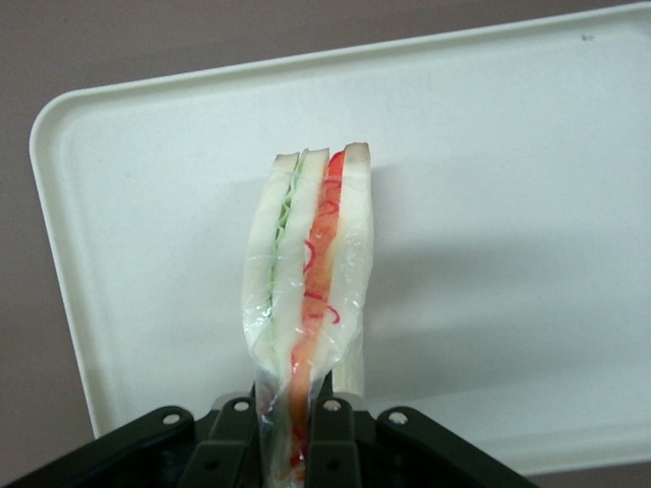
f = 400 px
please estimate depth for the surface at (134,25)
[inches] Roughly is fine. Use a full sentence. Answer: In this image, the depth of the surface at (134,25) is roughly 9 in.
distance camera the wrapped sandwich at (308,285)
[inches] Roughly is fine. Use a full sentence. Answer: The wrapped sandwich at (308,285) has a depth from the camera of 5 in.
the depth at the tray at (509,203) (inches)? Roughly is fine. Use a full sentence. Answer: The depth of the tray at (509,203) is 9 in.
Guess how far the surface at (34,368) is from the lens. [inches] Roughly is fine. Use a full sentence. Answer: The estimated depth of the surface at (34,368) from the camera is 10 in.
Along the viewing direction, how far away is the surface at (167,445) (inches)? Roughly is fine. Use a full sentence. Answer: The surface at (167,445) is at a depth of 4 in.
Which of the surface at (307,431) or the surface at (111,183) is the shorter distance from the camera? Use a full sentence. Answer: Between the surface at (307,431) and the surface at (111,183), the lens is nearest to the surface at (307,431).
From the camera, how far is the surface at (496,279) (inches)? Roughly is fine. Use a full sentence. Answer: Along the camera's viewing axis, the surface at (496,279) is 9 in out.
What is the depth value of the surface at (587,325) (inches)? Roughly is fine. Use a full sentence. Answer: The camera sees the surface at (587,325) at a depth of 10 in.
